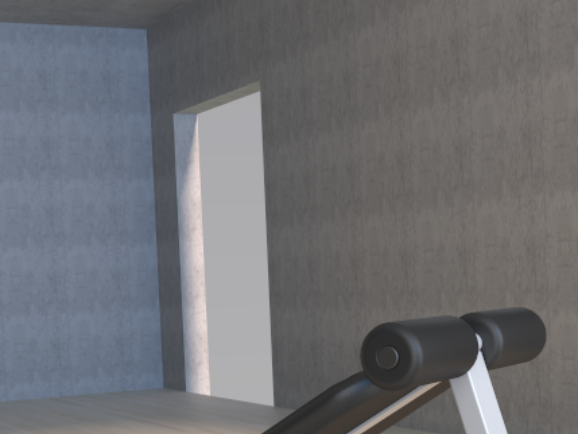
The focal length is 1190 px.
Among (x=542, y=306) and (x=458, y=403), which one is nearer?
(x=458, y=403)

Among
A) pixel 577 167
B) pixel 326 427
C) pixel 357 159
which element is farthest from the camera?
pixel 357 159

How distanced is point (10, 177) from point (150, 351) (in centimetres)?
170

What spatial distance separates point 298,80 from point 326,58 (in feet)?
1.13

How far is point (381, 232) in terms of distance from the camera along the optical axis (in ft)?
20.9

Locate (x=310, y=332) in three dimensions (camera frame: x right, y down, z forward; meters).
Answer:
(0.13, 0.68, 7.08)

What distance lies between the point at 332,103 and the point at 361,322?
1.25m

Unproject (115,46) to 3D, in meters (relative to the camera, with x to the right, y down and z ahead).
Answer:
(-1.33, -1.29, 9.19)

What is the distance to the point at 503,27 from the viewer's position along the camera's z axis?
5.48 meters

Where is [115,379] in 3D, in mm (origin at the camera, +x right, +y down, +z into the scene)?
(-1326, 1236, 8999)

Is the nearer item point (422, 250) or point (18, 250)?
point (422, 250)

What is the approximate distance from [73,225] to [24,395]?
1320 millimetres

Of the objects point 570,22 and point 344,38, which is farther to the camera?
point 344,38

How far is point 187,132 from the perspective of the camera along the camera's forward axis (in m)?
8.93

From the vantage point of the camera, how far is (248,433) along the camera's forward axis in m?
6.22

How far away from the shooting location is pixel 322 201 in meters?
6.93

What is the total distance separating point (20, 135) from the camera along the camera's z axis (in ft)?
28.8

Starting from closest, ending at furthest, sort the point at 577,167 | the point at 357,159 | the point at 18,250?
the point at 577,167 < the point at 357,159 < the point at 18,250

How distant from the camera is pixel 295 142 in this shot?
721cm

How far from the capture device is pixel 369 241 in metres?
6.48

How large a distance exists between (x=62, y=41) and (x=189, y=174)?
4.52 ft

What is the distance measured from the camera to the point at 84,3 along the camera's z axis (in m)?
8.37

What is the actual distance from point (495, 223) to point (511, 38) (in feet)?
2.68
